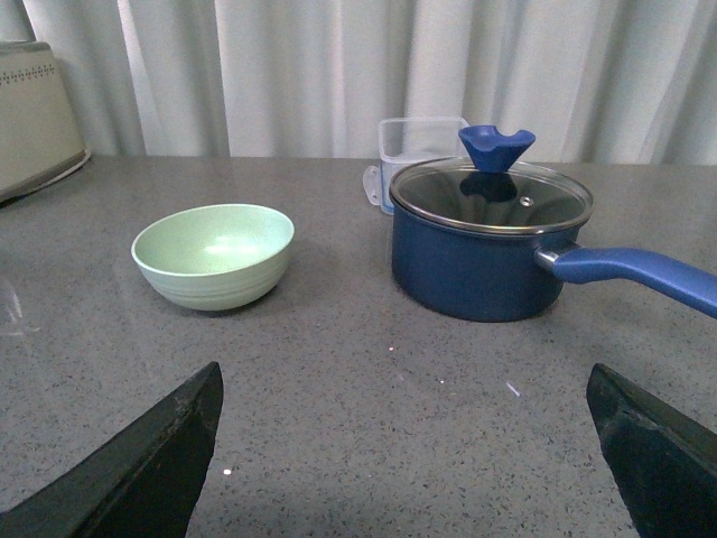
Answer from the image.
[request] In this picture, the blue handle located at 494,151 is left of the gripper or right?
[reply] right
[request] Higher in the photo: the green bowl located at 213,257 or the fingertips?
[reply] the green bowl located at 213,257
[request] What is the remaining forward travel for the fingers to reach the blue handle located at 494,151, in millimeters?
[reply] 271
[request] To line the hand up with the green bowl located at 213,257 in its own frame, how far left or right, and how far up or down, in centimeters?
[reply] 14.8 to the left; 13.0 down
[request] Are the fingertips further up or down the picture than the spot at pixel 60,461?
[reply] up
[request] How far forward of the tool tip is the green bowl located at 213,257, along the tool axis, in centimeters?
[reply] 30.2
